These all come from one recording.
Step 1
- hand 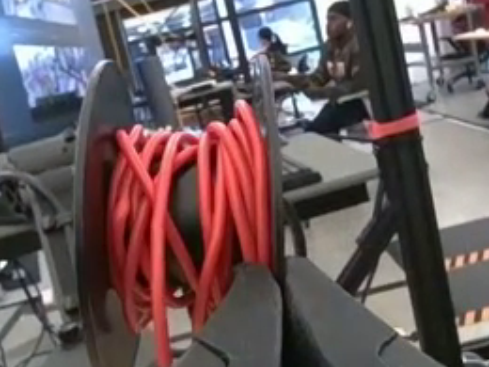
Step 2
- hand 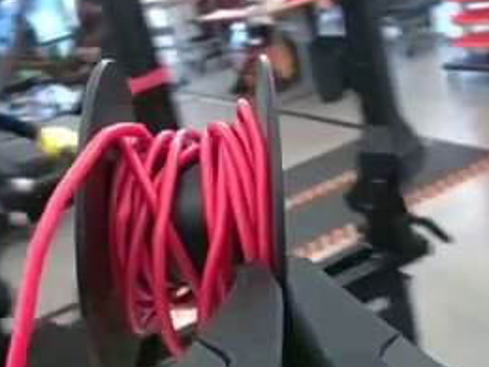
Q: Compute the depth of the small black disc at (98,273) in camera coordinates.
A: 0.12 meters, roughly.
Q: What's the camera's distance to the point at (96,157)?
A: Roughly 0.12 meters.
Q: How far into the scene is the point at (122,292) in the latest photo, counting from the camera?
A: Roughly 0.13 meters from the viewpoint.
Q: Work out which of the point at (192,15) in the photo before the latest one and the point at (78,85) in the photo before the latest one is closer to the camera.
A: The point at (78,85) in the photo before the latest one is nearer the lens.
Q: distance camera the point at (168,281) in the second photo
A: Around 0.12 meters.
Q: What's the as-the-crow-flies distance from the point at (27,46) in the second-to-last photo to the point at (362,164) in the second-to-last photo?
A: About 0.67 meters, straight-line.
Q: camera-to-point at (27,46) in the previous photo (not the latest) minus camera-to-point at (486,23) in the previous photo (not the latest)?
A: -4.50 meters.
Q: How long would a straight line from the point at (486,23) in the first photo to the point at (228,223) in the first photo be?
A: roughly 6.11 meters
